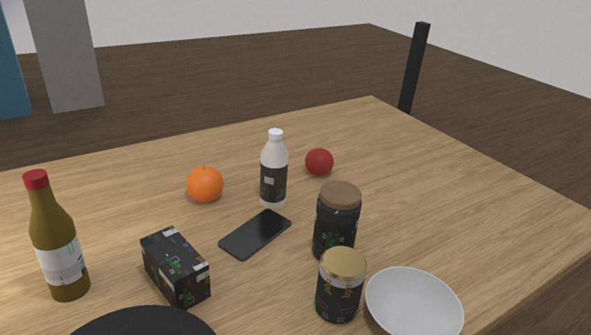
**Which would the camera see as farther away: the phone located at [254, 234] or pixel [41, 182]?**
The phone located at [254, 234].

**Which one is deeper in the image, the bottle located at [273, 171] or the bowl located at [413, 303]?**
The bottle.

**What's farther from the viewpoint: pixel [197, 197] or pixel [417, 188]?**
Pixel [417, 188].

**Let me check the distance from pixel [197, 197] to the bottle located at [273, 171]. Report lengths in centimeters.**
About 17.8 centimeters.

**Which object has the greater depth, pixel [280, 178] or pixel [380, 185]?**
Pixel [380, 185].

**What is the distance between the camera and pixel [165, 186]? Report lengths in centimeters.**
About 95.4 centimeters.

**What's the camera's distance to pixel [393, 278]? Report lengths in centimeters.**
About 72.6 centimeters.

